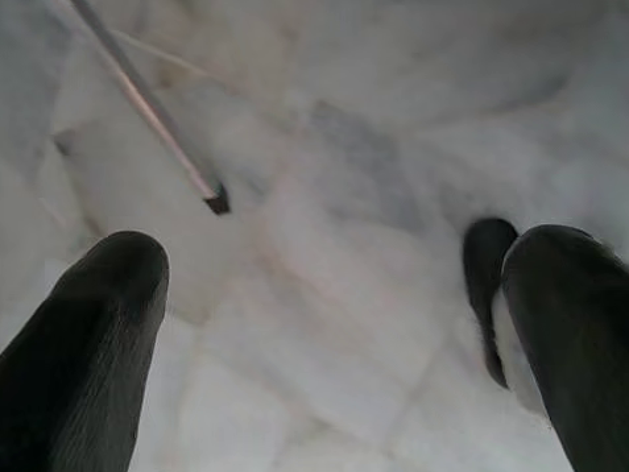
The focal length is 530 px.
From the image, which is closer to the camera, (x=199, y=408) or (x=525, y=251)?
(x=525, y=251)

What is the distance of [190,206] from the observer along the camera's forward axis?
0.665m

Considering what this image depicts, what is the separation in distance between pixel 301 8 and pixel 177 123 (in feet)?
0.672

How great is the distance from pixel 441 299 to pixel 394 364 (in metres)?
0.095

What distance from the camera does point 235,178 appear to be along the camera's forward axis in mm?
651

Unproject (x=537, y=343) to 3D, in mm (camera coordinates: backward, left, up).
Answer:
(-91, -38, -19)

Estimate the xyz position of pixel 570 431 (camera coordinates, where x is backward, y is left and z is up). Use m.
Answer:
(-0.081, -0.039, -0.030)

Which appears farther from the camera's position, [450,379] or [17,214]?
[17,214]

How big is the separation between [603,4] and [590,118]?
0.386 feet

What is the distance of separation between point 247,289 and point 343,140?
0.717 ft

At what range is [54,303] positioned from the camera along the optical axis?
0.241 ft

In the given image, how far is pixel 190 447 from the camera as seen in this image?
0.698m

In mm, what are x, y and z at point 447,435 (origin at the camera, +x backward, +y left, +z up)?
(-623, -157, -237)

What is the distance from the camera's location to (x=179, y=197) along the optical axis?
2.189ft

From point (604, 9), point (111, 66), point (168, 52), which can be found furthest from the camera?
point (168, 52)

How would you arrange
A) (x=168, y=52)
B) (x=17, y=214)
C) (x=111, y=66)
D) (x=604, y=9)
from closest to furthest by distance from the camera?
1. (x=111, y=66)
2. (x=604, y=9)
3. (x=168, y=52)
4. (x=17, y=214)

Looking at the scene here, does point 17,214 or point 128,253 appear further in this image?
point 17,214

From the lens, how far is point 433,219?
0.610 m

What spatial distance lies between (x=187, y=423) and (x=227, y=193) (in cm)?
31.3

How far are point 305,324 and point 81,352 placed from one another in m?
0.594

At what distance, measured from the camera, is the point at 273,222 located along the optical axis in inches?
25.45

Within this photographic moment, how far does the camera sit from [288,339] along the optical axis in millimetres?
655

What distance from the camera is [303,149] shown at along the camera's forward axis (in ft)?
2.074
